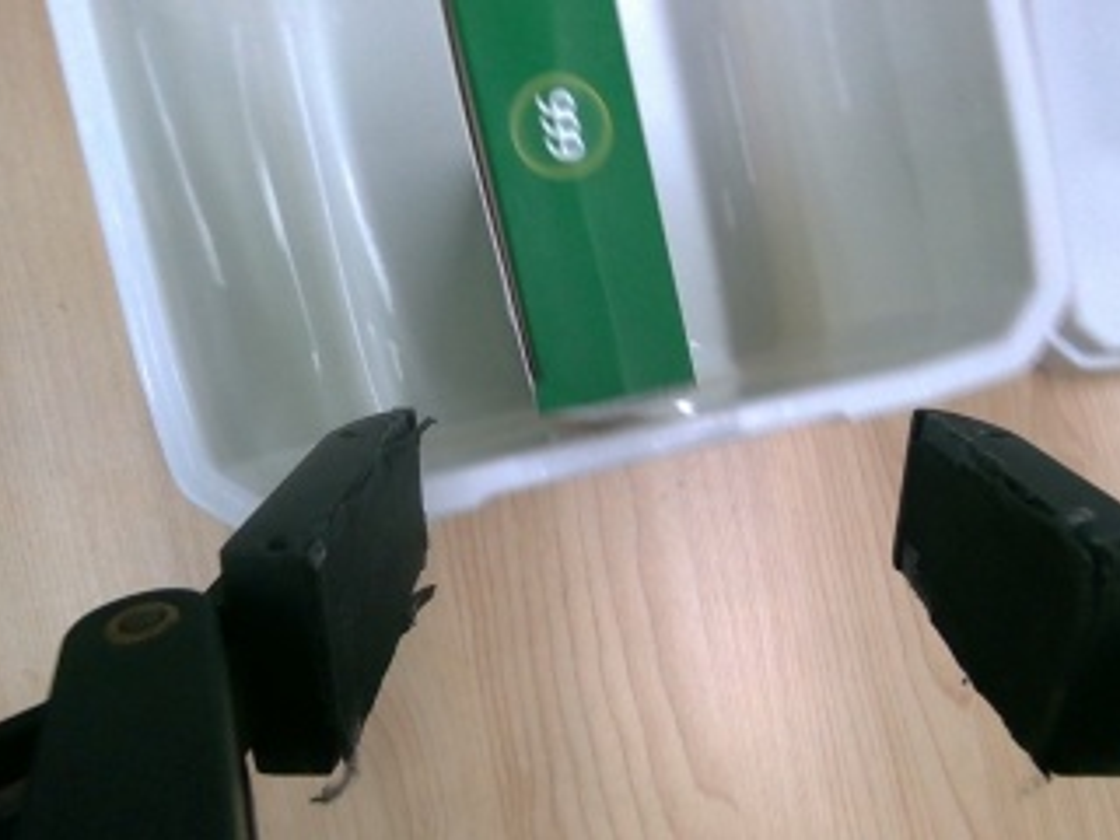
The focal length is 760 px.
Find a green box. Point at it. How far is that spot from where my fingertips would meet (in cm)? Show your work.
Where the fingertips would meet: at (660, 478), depth ≈ 11.2 cm
Green box: at (568, 194), depth ≈ 12.1 cm
Ahead = object depth - fingertip depth = 12.1 - 11.2 = 0.9 cm
Right of the fingertips ≈ -1.4 cm
Down from the fingertips ≈ -4.5 cm
Distance = √(ahead² + right² + down²) = √(0.9² + (-1.4)² + (-4.5)²) = 4.8 cm
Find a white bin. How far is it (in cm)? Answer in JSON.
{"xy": [124, 264], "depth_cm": 13.5}
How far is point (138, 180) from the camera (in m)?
0.14
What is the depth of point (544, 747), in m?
0.27
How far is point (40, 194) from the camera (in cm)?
25.2
